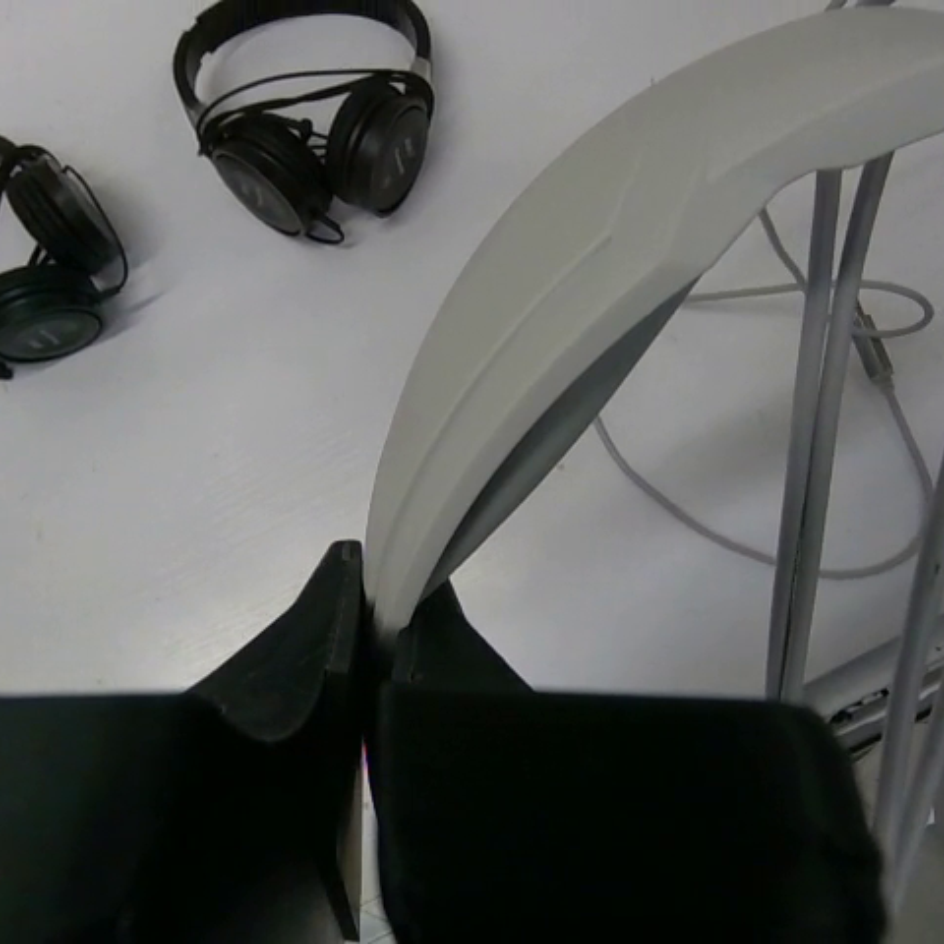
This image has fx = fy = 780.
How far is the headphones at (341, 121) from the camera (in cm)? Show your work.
True size: about 13.5 cm
Edge pixels: (191, 121), (429, 121)
Size in pixels = 429 - 191 = 238 px
Distance = focal length * true size / size in pixels = 780 * 13.5 / 238 = 44.2 cm
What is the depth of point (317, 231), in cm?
47.3
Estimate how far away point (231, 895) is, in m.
0.050
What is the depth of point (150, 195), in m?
0.491
